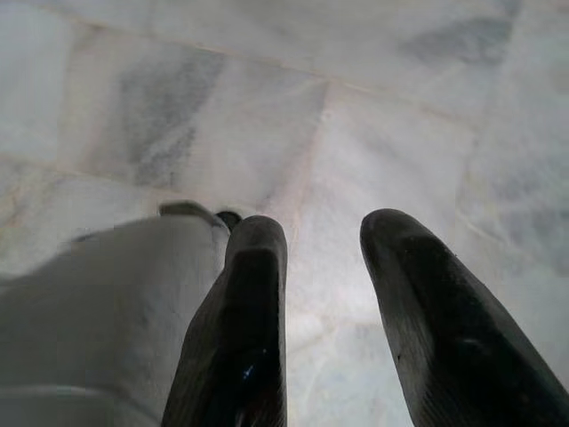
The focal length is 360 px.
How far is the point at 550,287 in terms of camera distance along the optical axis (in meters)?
0.651

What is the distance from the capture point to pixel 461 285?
0.063m

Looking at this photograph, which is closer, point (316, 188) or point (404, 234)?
point (404, 234)

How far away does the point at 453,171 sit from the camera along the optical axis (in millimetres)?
631

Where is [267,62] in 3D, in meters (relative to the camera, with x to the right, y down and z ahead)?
(-0.030, -0.252, 0.613)

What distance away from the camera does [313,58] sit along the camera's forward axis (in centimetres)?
61.4

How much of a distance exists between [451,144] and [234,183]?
38.6 cm

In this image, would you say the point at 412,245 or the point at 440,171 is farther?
the point at 440,171

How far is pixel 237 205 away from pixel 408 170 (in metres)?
0.305

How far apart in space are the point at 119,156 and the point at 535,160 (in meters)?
0.732

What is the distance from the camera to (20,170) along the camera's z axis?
2.036 ft

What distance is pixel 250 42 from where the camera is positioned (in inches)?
24.06

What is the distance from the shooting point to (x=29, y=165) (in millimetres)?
620

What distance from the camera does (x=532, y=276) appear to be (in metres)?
0.648

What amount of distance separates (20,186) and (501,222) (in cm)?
85.0

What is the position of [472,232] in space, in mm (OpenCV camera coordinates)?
(335, 40, 638)

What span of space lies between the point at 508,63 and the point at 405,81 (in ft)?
0.603

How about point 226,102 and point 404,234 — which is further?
point 226,102

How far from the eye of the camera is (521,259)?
645 millimetres

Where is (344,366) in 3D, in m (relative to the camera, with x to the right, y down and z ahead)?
(0.108, 0.281, 0.647)

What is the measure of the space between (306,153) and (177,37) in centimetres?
29.5
